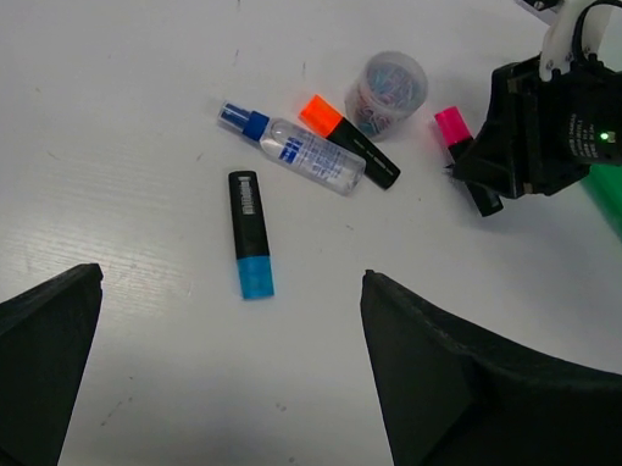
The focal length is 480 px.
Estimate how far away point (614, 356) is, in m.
0.45
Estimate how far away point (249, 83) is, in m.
0.42
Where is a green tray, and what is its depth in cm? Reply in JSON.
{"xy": [620, 190], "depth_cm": 45.5}
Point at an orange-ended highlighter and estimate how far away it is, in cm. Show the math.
Location: (349, 139)
Edge pixels: (306, 105), (395, 179)
Span in pixels = √((395 - 306)² + (179 - 105)²) = 116 px
Physical span ≈ 10.3 cm
Depth = focal length · physical span / span in pixels = 480 · 10.3 / 116 = 42.6 cm
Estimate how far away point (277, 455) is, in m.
0.37
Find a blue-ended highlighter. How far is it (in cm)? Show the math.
Location: (249, 233)
Edge pixels: (242, 171), (258, 297)
Span in pixels = √((258 - 242)² + (297 - 171)²) = 127 px
Physical span ≈ 10.3 cm
Depth = focal length · physical span / span in pixels = 480 · 10.3 / 127 = 38.9 cm
